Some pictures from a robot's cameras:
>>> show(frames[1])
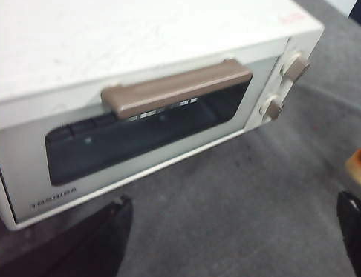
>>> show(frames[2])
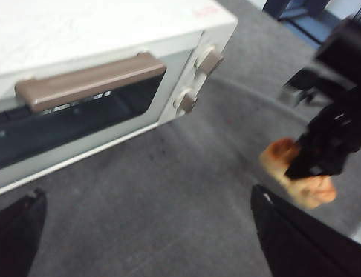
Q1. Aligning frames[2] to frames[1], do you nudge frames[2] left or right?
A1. right

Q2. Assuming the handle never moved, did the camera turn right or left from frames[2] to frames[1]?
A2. left

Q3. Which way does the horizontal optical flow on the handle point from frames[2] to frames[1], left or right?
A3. right

